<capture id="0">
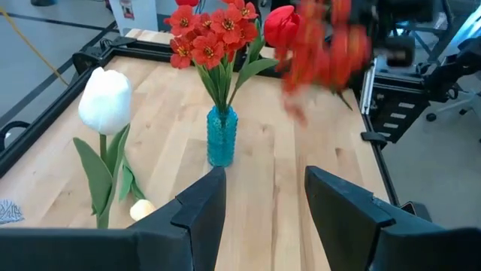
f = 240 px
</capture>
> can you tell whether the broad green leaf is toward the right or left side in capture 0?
left
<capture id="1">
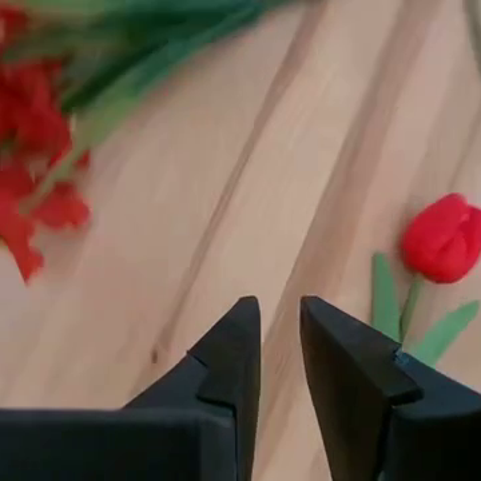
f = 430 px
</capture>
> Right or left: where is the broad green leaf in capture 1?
right
